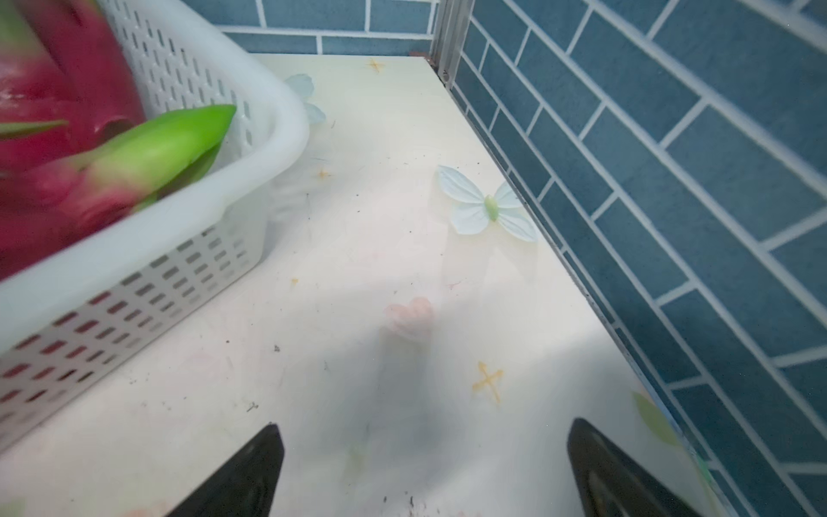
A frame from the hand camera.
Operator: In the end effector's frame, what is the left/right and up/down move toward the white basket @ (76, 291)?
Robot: Go 9.9 centimetres to the left and 4.5 centimetres up.
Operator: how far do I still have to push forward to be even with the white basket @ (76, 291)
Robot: The white basket @ (76, 291): 0.9 centimetres.
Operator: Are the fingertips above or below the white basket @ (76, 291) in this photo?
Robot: In the photo, the fingertips are below the white basket @ (76, 291).
